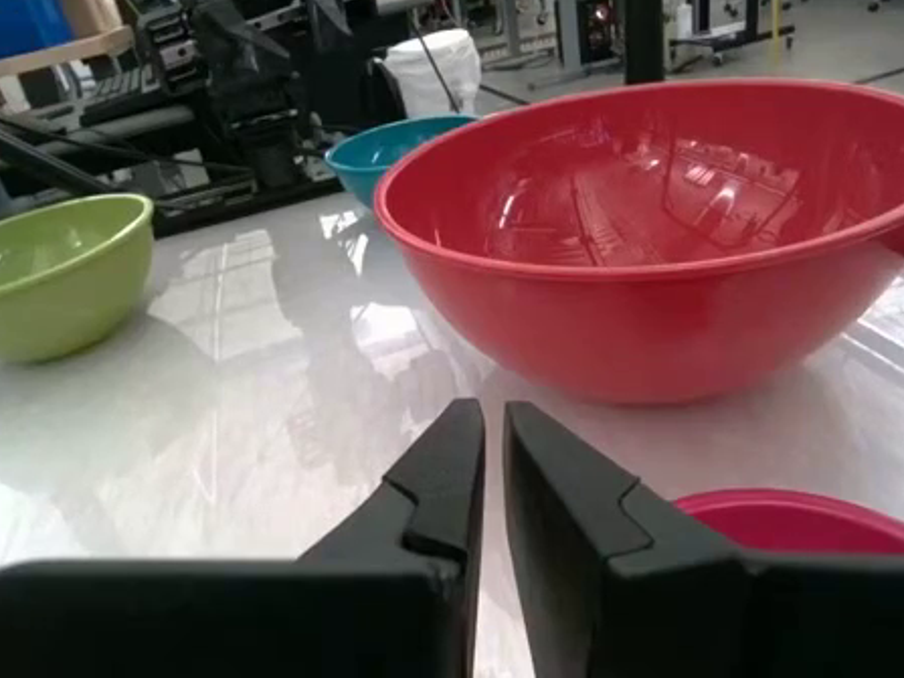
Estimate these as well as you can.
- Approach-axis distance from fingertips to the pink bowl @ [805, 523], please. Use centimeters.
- It's 6.6 cm.
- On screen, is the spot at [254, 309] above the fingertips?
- Yes.
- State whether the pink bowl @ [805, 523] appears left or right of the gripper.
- The pink bowl @ [805, 523]? right.
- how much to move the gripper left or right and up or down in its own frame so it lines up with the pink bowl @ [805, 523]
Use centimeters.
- The gripper should go 10.6 cm right and 7.2 cm down.
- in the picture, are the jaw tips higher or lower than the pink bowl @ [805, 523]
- The jaw tips are higher in the picture.
